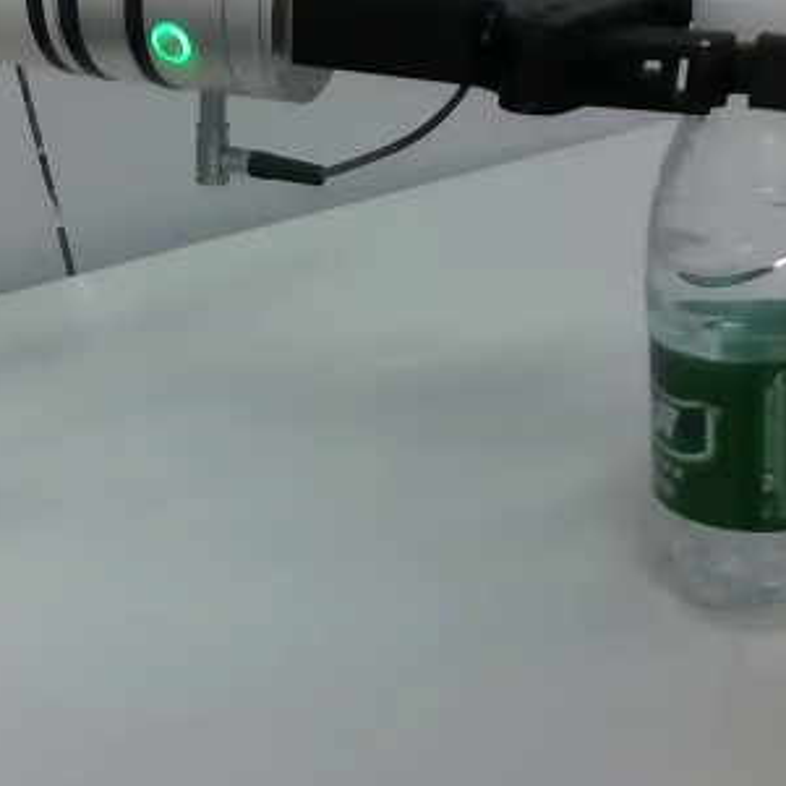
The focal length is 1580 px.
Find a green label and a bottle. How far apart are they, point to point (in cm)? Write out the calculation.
Green label: pixel (755, 440), depth ~ 44.6 cm
Bottle: pixel (761, 249), depth ~ 42.6 cm
Difference in the image plane ~ 5.2 cm
Depth difference = 44.6 - 42.6 = 2.0 cm
Distance = sqrt(difference in the image plane**2 + depth difference**2) = sqrt(5.2**2 + 2.0**2) = 5.6 cm
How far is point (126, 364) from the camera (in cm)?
73.7
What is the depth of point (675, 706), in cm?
44.1
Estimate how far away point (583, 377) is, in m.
0.640
